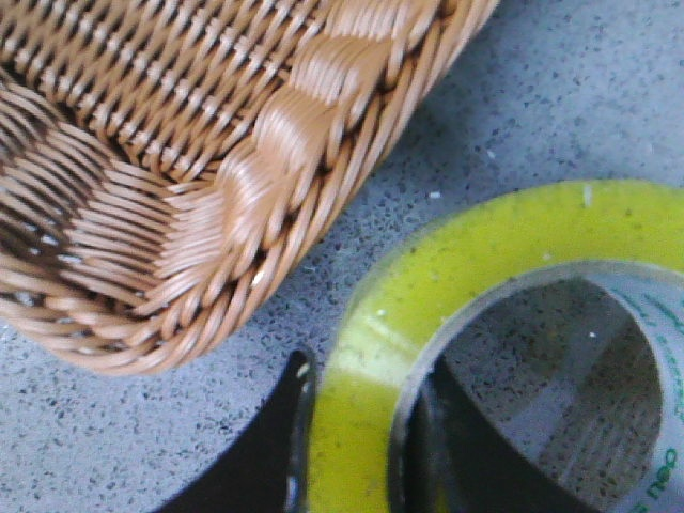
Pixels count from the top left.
camera range to the spot at pixel column 391, row 142	12.5 cm
depth of the spot at pixel column 109, row 302	13.0 cm
the spot at pixel column 120, row 129 depth estimate	17.4 cm
relative depth the spot at pixel column 368, row 212 wrt the spot at pixel column 414, row 430	10.0 cm
farthest of the spot at pixel column 441, row 47 and the spot at pixel column 510, row 336	the spot at pixel column 510, row 336
